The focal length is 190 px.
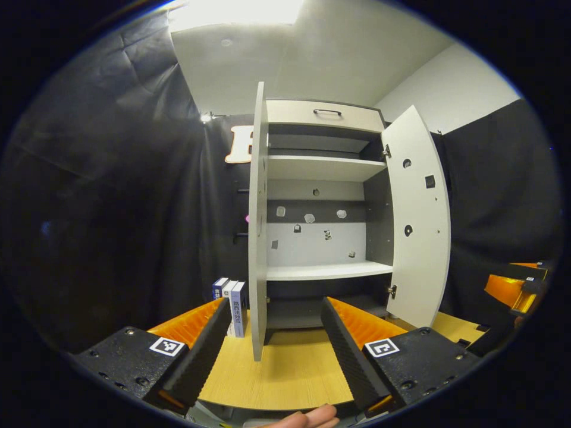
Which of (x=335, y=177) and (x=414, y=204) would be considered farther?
(x=335, y=177)

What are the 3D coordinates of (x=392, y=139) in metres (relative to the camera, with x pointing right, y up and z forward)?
(0.368, 0.286, 0.528)

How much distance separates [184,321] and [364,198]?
2.844ft

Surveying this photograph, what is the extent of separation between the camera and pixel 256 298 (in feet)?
1.10

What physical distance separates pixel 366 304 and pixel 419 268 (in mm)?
341

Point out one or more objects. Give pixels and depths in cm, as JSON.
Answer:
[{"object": "shoe cabinet", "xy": [322, 116], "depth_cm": 57.3}]

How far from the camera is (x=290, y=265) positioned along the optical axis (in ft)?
2.60

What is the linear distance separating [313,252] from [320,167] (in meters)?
0.41

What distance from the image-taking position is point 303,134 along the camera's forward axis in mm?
659

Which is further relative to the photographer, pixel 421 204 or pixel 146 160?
pixel 146 160

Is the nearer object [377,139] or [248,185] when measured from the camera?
[377,139]

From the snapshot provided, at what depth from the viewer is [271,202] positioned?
80.8 cm

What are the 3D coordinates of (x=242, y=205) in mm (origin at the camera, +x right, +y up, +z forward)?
(-219, 47, 949)

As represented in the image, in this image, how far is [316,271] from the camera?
24.05 inches

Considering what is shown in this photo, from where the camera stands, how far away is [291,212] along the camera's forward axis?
0.81 metres

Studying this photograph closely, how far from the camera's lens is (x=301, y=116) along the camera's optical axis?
0.57 m

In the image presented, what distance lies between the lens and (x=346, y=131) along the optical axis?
616 millimetres

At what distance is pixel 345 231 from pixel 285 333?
0.56 m
